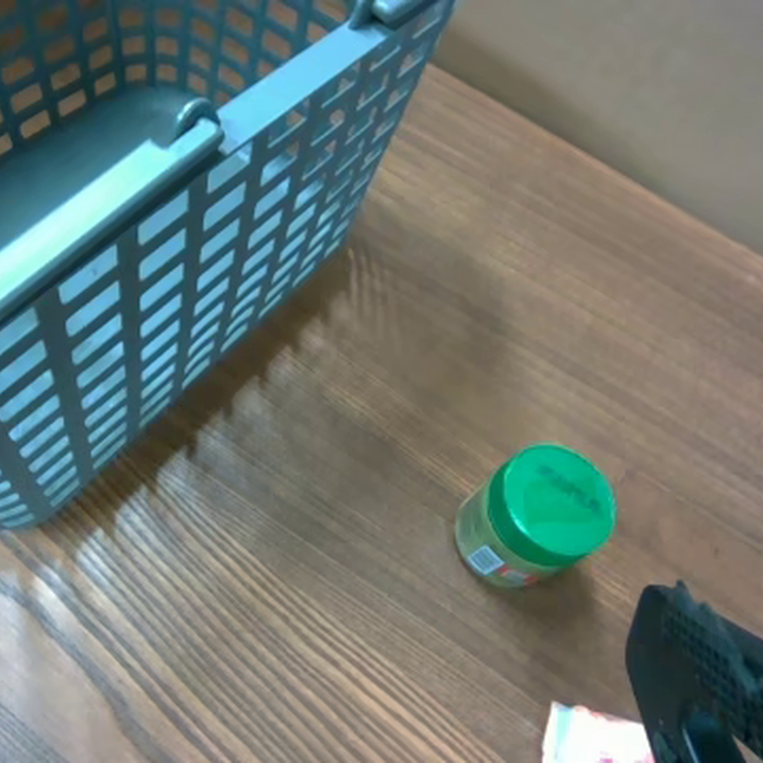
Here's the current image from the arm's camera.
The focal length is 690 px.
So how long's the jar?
95 millimetres

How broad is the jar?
62 millimetres

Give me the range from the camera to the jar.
375 millimetres

